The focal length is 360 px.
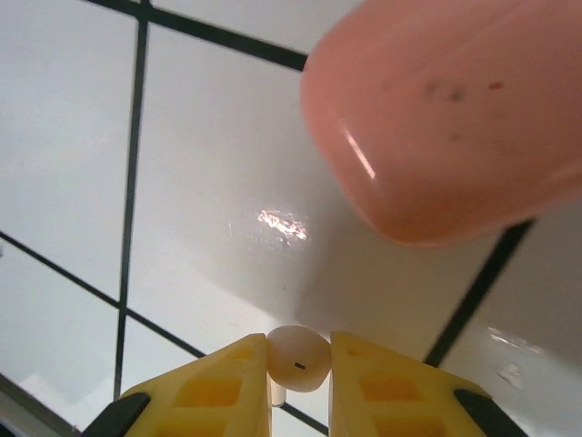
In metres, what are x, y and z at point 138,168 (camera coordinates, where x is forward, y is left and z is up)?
(0.108, 0.046, 0.016)

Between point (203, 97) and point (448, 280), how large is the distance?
75 millimetres

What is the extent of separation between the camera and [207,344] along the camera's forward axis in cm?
12.2

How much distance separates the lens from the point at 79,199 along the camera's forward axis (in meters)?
0.124

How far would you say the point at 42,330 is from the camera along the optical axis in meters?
0.165

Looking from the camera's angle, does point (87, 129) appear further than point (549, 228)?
Yes

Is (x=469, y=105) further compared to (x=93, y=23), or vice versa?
(x=93, y=23)

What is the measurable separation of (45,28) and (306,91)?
0.299ft

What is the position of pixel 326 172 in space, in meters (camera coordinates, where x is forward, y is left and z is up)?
(0.085, -0.008, 0.012)

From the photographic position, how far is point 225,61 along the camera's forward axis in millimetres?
86

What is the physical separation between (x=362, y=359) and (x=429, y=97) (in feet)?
0.172

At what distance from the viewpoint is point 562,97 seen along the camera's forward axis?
0.154 feet

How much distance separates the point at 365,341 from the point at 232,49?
0.075 meters

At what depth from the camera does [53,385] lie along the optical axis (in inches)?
7.07

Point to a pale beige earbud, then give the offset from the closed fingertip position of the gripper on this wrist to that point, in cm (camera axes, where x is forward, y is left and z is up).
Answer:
(298,357), offset (-1.0, 0.0, 0.3)

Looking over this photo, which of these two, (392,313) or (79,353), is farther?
(79,353)

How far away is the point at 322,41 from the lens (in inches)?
2.52

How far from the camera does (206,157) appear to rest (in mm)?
97
